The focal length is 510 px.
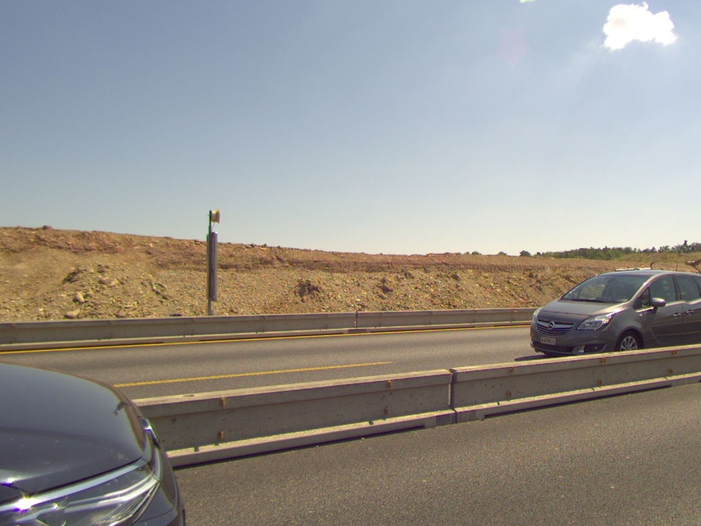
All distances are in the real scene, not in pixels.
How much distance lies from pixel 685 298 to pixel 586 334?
80.3 inches

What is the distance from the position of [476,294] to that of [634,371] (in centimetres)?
1451

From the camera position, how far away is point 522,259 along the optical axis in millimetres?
53283

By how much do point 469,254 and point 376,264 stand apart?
11.7 meters

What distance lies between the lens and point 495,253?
174ft

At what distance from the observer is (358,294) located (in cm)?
1921

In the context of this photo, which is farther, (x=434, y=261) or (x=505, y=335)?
(x=434, y=261)

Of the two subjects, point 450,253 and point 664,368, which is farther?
point 450,253

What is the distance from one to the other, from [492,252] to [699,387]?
48.2 metres

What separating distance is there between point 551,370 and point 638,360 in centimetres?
167

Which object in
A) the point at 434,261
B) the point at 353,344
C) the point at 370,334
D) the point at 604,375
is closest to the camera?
the point at 604,375

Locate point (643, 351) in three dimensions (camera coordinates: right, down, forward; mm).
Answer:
(3905, 1135, 6424)

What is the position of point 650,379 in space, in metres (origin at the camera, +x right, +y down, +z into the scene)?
(4.00, 1.49, 6.41)

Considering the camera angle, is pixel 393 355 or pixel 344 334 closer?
pixel 393 355

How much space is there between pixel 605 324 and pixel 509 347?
6.41 ft

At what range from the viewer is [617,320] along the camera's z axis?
323 inches

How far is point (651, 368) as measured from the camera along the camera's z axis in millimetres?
6581

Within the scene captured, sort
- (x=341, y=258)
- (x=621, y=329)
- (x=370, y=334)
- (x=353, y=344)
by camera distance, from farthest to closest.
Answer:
(x=341, y=258) > (x=370, y=334) > (x=353, y=344) > (x=621, y=329)

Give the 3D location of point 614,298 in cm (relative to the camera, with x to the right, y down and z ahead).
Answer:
(469, 60, 860)

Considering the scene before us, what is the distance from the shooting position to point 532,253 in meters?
55.7

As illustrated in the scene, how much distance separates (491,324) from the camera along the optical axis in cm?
1354

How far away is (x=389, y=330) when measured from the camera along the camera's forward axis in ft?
40.3

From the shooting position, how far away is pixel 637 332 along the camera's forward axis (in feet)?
26.2
